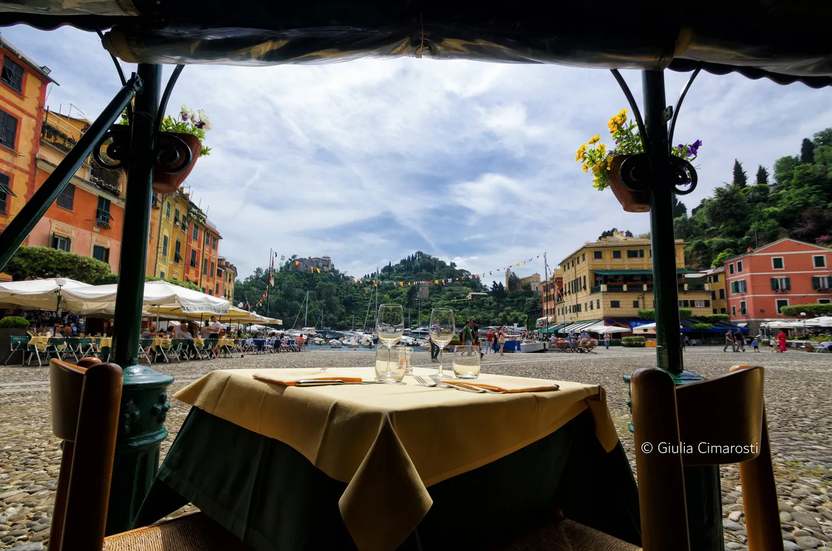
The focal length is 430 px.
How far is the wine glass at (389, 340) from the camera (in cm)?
180.2
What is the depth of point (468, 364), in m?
1.702
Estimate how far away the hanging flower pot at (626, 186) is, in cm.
225.2
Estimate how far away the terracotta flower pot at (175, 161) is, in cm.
224.8
